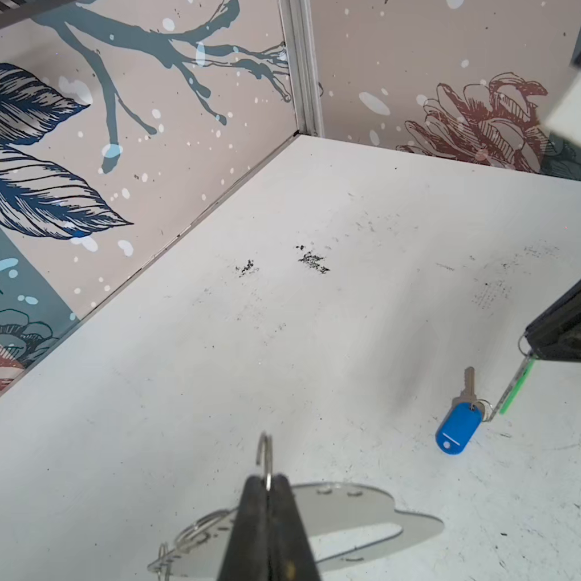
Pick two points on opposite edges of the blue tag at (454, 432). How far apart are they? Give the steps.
Physical span ≈ 4.9 cm
Edge pixels: (443, 451), (474, 403)
Span in the image = √((474 - 443)² + (451 - 403)²) = 57 px
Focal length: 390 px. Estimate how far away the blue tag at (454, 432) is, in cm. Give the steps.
Distance = focal length · physical span / span in the image = 390 · 4.9 / 57 = 33.5 cm
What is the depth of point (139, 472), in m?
0.37
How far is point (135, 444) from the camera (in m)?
0.39
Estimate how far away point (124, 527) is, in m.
0.34
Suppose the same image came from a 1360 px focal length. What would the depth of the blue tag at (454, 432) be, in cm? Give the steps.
Distance = focal length · physical span / span in the image = 1360 · 4.9 / 57 = 116.9 cm
